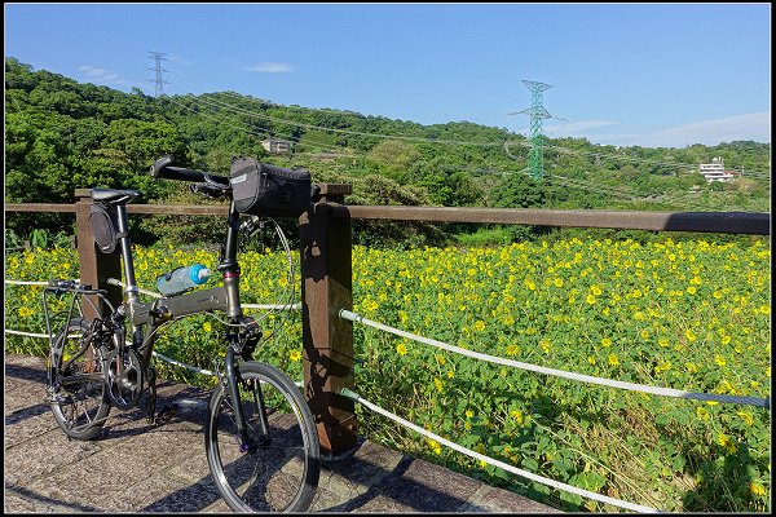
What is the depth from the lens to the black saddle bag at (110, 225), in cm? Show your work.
Opposite edges: (94, 203), (113, 252)
Real size parallel to the image plane ≈ 21.6 cm
Size in pixels = √((113 − 94)² + (252 − 203)²) = 53 px
Focal length ≈ 640 px
Distance = focal length × real size ÷ size in pixels = 640 × 21.6 ÷ 53 = 260.8 cm
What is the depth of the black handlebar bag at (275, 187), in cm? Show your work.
Opposite edges: (229, 181), (312, 195)
Real size parallel to the image plane ≈ 25.7 cm
Size in pixels = √((312 − 229)² + (195 − 181)²) = 84 px
Distance = focal length × real size ÷ size in pixels = 640 × 25.7 ÷ 84 = 195.8 cm
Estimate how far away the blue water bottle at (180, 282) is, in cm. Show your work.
Opposite edges: (157, 290), (209, 269)
Real size parallel to the image plane ≈ 20.1 cm
Size in pixels = √((209 − 157)² + (290 − 269)²) = 56 px
Distance = focal length × real size ÷ size in pixels = 640 × 20.1 ÷ 56 = 229.7 cm
